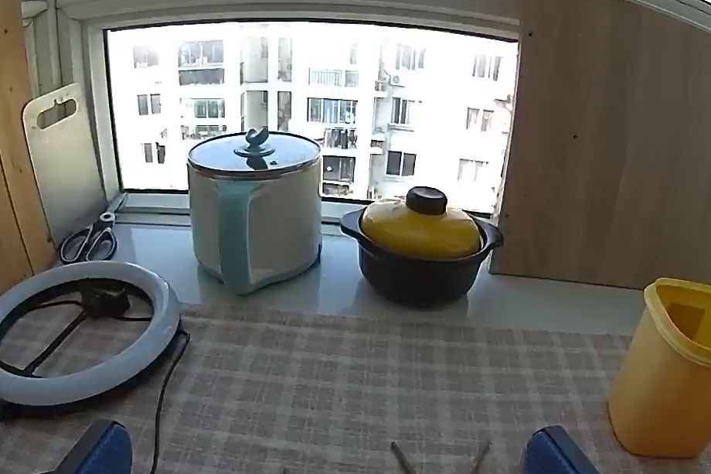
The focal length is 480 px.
To approach the yellow lid seen at (422, 226) from the side away from the teal handle seen at (233, 195), do I come in from the left or right, in the camera view?
Right
If the teal handle seen at (233, 195) and the yellow lid seen at (422, 226) were packed in a box in reverse order from how the photo shows them, which side would the teal handle seen at (233, 195) be on, left or right?
Right
